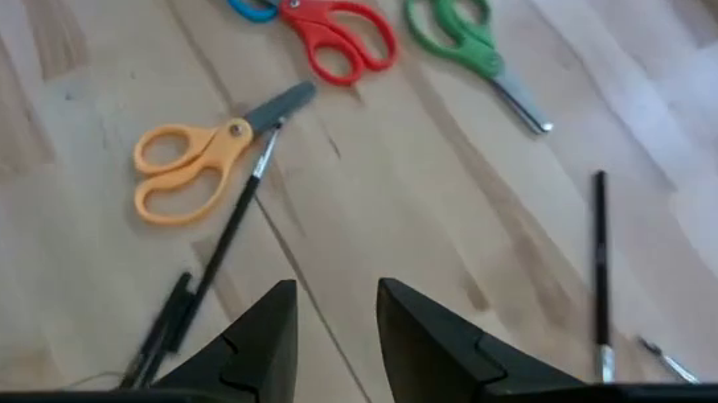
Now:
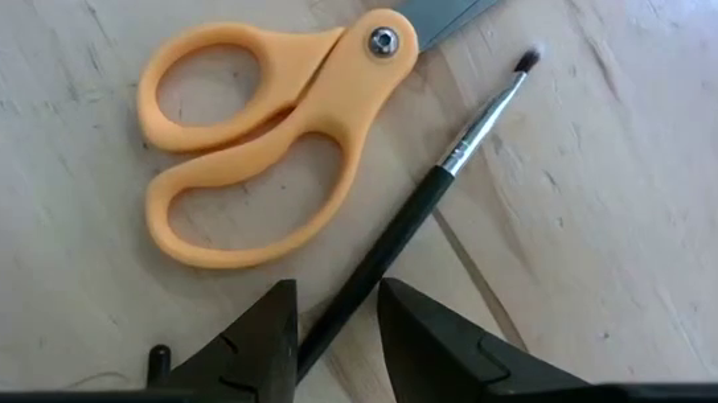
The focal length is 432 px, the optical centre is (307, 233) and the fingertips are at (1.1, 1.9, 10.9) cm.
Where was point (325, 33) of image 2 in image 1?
[213, 127]
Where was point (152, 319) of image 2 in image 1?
[132, 248]
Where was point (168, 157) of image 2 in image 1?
[145, 176]
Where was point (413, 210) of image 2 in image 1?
[245, 196]
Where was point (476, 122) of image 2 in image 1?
[264, 154]
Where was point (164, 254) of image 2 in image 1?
[141, 218]
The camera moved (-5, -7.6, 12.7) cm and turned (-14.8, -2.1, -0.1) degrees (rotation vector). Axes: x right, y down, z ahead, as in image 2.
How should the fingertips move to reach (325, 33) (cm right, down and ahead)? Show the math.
Match in image 1: (213, 127)
Lens distortion: small
Without the rotation = (213, 127) rotated by (14.8, 2.1, 0.1) degrees = (221, -1)
Disparity in x = 221 − 325 = -104 px
Pixels from centre = 221 − 307 = -86 px
Depth = (focal length × move right − pixels from centre × move ahead) / disparity = (432 × (-5) − (-86) × 12.7) / (-104) = (-2160 − (-1092.2)) / (-104) = -1067.8 / (-104) = 10.3 cm
Right of the camera = (x − centre x) × depth / focal length = (325 − 307) × 10.3 / 432 = 0.4 cm
Down from the camera = (y − centre y) × depth / focal length = (33 − 233) × 10.3 / 432 = -4.8 cm
From the fingertips = (right, down, depth) − fingertips = (0.4, -4.8, 10.3) − (1.1, 1.9, 10.9) = (-0.7, -6.7, -0.6) cm
Between the fingers? no
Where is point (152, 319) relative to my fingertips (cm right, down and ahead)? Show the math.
Match in image 1: (132, 248)
Lens distortion: small
Without the rotation = (132, 248) rotated by (14.8, 2.1, 0.1) degrees = (146, 135)
Disparity in y = 135 − 319 = -184 px
Pixels from centre = 135 − 233 = -98 px
Depth = (focal length × move down − pixels from centre × move ahead) / disparity = (432 × (-7.6) − (-98) × 12.7) / (-184) = (-3283.2 − (-1244.6)) / (-184) = -2038.6 / (-184) = 11.1 cm
Right of the camera = (x − centre x) × depth / focal length = (152 − 307) × 11.1 / 432 = -4.0 cm
Down from the camera = (y − centre y) × depth / focal length = (319 − 233) × 11.1 / 432 = 2.2 cm
From the fingertips = (right, down, depth) − fingertips = (-4.0, 2.2, 11.1) − (1.1, 1.9, 10.9) = (-5.1, 0.3, 0.2) cm
Between the fingers? no
